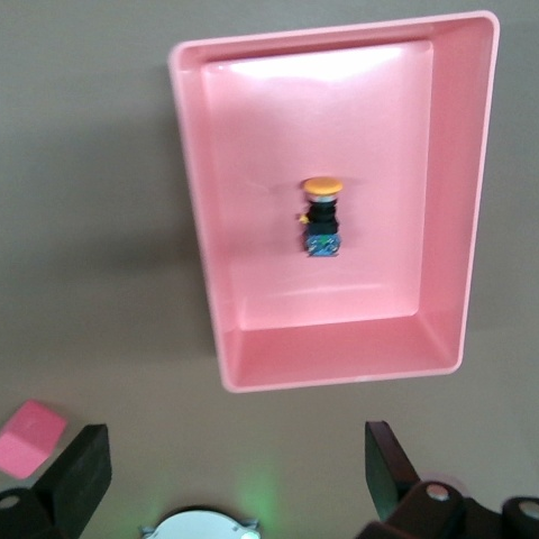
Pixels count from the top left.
How far away from the fingertips is the pink bin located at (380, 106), in meters?
Answer: Around 0.362 m.
